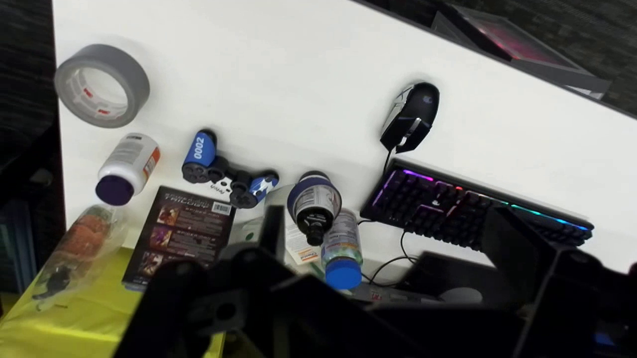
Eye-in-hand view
max dimension of the mouse at 423,107 ... 112 millimeters.
farther object (the lit keyboard at 438,203 | the mouse at 423,107) ... The lit keyboard.
width of the mouse at 423,107 in scene ... 64 millimeters.
